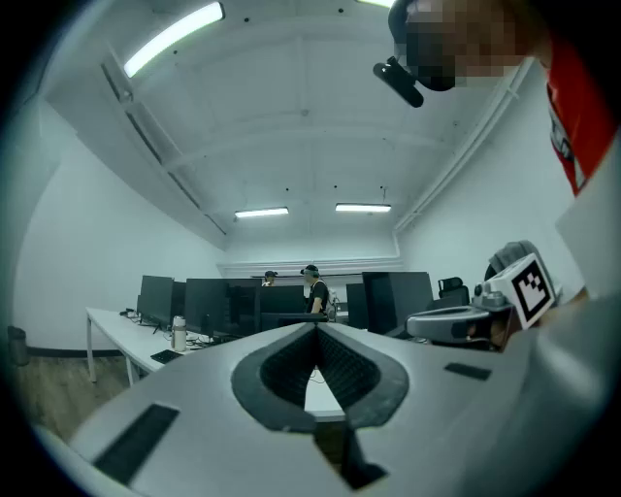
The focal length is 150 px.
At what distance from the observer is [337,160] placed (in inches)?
99.00

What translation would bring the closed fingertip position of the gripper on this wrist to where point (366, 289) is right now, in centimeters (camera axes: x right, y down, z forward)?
(26.0, 15.3, 57.3)

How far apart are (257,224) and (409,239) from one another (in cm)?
434.4

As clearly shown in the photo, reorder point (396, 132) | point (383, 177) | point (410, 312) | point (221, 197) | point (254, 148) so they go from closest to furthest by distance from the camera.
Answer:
point (410, 312)
point (396, 132)
point (254, 148)
point (383, 177)
point (221, 197)

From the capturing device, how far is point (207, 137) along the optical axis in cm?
188.1

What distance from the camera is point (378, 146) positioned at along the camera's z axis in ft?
7.006

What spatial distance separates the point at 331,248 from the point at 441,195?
2830mm

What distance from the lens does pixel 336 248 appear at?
3934 millimetres

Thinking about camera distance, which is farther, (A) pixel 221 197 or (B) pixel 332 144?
(A) pixel 221 197

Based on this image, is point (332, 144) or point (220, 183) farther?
point (220, 183)

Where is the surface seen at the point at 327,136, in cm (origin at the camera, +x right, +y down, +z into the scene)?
(25.3, -186.0, 206.5)

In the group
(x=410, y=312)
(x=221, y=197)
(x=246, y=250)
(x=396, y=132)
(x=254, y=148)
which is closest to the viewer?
(x=410, y=312)

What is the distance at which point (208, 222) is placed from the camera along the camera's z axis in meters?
3.801

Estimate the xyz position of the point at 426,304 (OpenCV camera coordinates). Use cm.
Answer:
(73.9, 36.3, 76.8)

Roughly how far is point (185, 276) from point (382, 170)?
16.256 ft

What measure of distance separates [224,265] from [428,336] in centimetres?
460.4

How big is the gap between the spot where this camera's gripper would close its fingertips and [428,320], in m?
0.133

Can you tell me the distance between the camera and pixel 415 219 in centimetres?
296.4

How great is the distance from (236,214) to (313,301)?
257.6 centimetres

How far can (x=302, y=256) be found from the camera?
4.008 meters

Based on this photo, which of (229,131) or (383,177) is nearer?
(229,131)

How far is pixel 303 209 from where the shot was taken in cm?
372.8

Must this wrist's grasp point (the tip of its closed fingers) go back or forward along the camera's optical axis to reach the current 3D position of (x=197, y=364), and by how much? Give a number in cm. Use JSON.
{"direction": "back", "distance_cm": 6.1}

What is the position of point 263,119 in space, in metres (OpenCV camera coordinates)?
(-0.763, -2.016, 1.783)

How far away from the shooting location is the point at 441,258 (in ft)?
7.169

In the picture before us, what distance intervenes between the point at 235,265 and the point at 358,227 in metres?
3.654

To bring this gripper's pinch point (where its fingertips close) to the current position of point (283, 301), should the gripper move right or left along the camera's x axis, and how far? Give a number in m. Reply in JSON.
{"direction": "left", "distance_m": 0.240}
